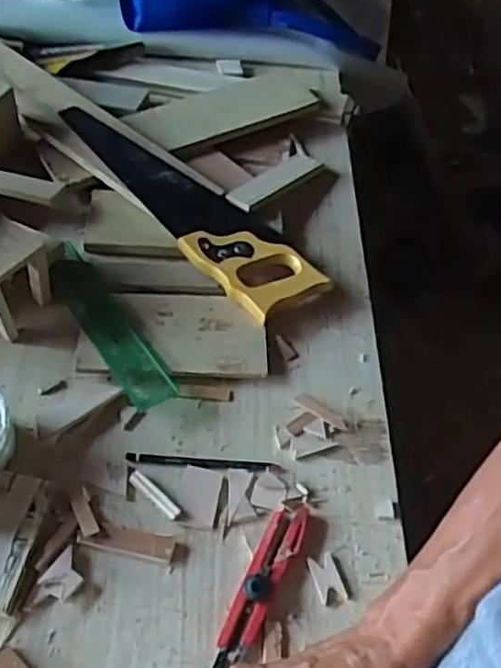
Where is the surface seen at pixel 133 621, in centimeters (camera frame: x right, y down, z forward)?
(-9.5, 23.3, 52.7)

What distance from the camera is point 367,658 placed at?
439 mm

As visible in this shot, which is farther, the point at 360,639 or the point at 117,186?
the point at 117,186

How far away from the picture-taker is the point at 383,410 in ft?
2.17

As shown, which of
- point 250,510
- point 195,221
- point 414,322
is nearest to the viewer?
point 250,510

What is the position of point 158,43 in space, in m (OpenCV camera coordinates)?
(-0.145, -0.451, 1.052)

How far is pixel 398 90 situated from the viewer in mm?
1174

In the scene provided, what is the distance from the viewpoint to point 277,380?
2.227 ft

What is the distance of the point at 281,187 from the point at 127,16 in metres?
0.43

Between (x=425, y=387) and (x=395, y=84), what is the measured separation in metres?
0.99

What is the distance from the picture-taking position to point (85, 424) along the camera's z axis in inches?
24.85

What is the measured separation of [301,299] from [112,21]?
0.61 metres

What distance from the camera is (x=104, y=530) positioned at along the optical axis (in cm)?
56.2

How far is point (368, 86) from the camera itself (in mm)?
1133

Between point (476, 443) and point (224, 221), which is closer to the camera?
point (224, 221)

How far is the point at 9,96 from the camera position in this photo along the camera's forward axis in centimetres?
83.0

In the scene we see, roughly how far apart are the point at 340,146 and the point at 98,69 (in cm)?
38.1

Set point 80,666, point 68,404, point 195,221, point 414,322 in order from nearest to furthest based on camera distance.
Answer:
1. point 80,666
2. point 68,404
3. point 195,221
4. point 414,322

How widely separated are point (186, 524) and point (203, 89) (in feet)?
2.19

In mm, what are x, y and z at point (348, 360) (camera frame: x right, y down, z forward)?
(100, 28, 701)

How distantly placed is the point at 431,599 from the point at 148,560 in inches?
9.35

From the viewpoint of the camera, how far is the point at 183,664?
1.663ft

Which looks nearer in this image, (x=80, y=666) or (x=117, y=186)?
(x=80, y=666)
